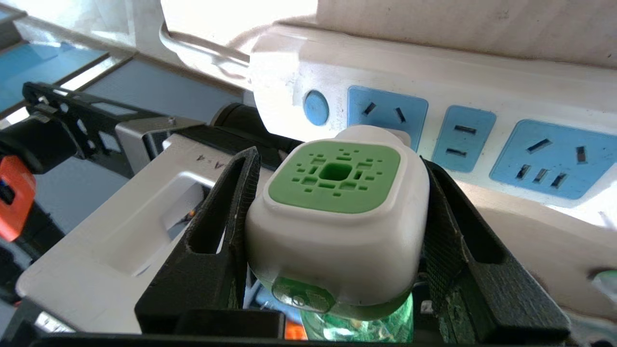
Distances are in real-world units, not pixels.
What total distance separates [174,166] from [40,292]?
0.616ft

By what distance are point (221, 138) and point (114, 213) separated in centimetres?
16.5

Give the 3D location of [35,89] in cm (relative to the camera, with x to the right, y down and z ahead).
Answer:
(-45.2, -14.1, 50.8)

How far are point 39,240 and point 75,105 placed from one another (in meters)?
0.243

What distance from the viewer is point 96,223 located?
13.41 inches

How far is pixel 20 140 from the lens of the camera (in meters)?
0.481

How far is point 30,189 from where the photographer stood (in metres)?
0.499

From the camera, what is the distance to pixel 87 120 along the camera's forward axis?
507 mm

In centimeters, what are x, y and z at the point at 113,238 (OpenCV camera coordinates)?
(-21.2, 7.0, 33.3)

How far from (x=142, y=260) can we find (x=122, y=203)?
7.3 cm

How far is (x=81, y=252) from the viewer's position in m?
0.318

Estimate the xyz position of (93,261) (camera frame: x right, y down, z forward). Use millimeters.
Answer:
(-220, 89, 314)

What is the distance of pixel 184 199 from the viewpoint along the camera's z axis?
40.8 centimetres

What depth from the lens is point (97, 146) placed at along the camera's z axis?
54.2 centimetres

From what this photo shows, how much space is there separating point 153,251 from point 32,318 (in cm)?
11.3

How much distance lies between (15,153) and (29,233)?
134 millimetres

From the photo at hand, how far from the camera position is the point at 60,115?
51.5 centimetres

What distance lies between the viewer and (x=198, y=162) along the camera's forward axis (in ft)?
1.367
